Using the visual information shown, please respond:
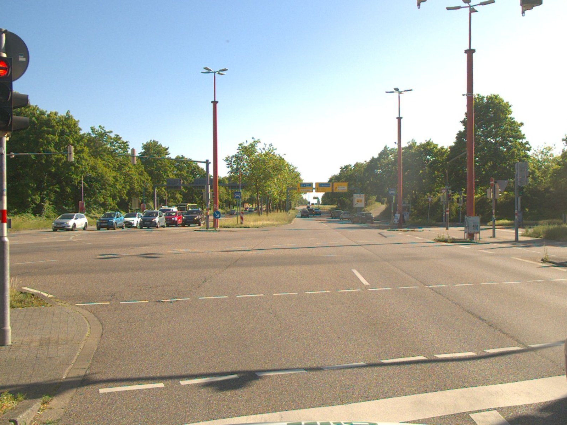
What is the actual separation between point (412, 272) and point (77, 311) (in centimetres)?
858

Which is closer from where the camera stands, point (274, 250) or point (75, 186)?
point (274, 250)

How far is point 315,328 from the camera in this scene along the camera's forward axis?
7.80 m

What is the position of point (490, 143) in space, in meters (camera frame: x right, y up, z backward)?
(22.31, 7.02, -60.80)

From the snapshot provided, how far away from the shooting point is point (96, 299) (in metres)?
10.4

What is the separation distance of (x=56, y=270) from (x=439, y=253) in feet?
42.5

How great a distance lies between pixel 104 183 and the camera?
7673 cm

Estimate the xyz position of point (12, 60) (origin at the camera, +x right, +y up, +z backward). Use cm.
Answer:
(-305, 164, -654)

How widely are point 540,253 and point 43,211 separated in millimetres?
60311

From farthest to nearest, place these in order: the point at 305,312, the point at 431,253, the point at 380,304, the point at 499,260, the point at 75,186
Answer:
the point at 75,186
the point at 431,253
the point at 499,260
the point at 380,304
the point at 305,312

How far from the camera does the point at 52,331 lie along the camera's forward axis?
7585 millimetres

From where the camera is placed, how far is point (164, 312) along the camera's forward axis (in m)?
8.93

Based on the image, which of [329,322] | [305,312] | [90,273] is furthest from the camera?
[90,273]

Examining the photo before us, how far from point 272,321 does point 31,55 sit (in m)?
4.53

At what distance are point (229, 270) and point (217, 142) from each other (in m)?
34.1

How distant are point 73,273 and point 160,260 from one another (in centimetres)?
384

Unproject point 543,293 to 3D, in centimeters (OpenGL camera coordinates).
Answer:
(508, -151, -1105)

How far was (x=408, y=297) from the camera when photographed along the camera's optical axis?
417 inches

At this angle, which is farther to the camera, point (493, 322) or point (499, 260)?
point (499, 260)

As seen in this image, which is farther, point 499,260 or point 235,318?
point 499,260

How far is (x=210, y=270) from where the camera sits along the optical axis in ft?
49.0

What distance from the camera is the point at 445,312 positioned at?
350 inches

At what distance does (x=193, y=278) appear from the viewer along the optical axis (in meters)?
13.2
